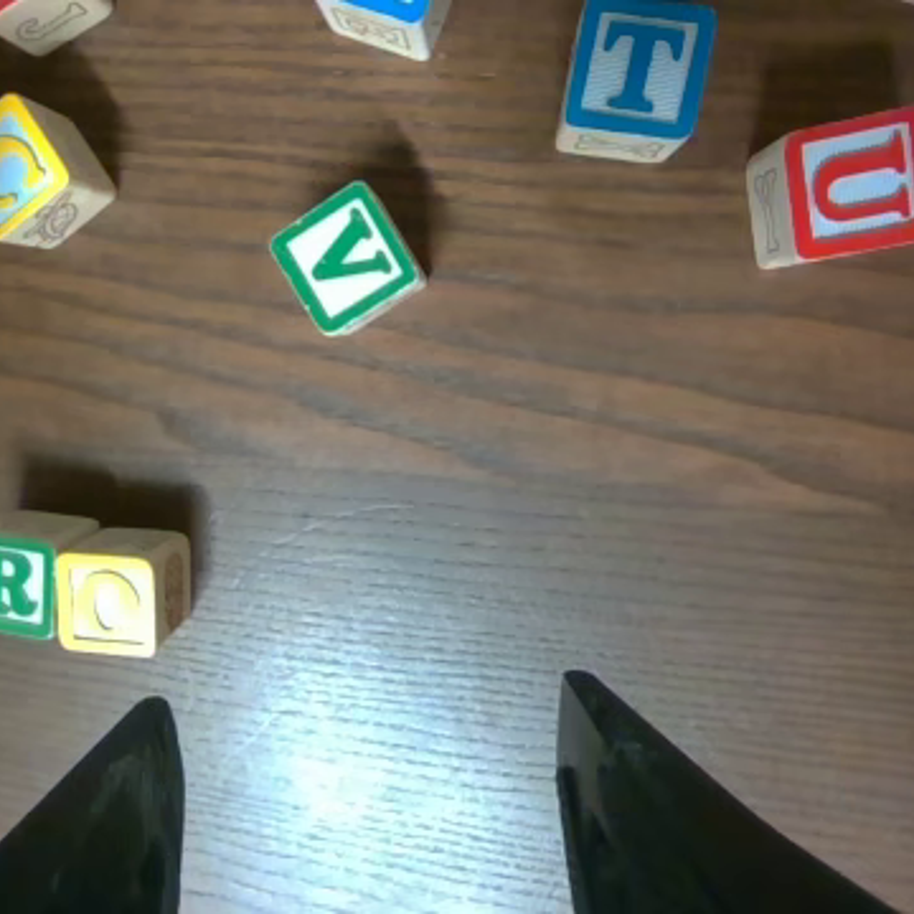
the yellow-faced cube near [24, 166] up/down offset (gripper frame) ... up: 5 centimetres
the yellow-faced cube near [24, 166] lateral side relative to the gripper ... left
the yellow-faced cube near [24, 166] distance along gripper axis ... 16 centimetres
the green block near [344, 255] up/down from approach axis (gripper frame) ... up: 3 centimetres
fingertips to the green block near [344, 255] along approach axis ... 14 centimetres
